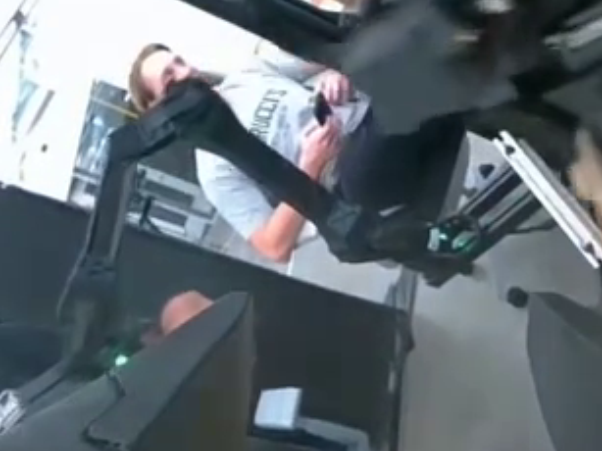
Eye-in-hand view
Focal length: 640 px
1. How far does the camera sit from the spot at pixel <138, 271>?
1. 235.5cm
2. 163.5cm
1. 235.5cm
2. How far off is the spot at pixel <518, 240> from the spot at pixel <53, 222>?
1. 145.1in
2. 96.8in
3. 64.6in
3. 64.6in
